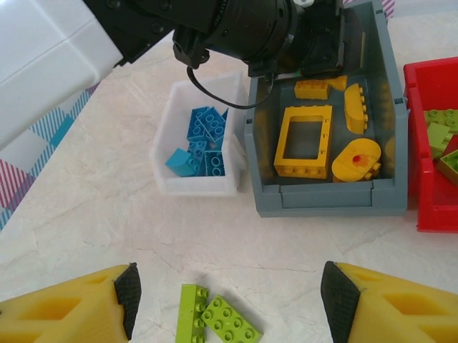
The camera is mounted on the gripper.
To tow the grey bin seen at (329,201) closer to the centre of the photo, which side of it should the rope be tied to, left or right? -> left
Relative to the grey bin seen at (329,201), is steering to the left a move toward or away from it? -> away from
